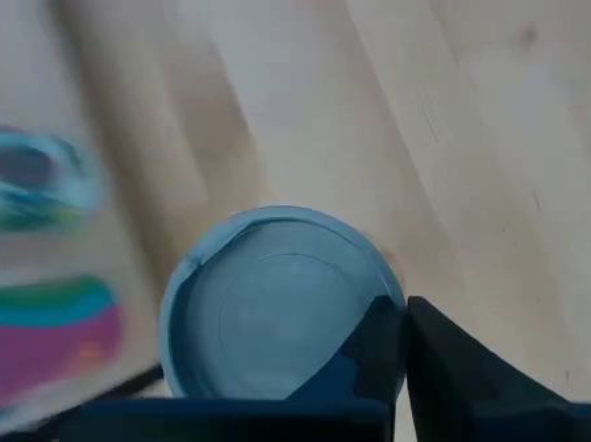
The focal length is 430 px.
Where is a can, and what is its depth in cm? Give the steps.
Pixel: (16, 179)
Edge pixels: (17, 129), (17, 230)
Size in the image = 230 − 129 = 101 px
Real size ≈ 5.5 cm
Depth = focal length × real size ÷ size in the image = 430 × 5.5 ÷ 101 = 23.4 cm
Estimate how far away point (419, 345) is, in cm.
8.3
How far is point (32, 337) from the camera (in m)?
0.212
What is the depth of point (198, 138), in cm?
29.9
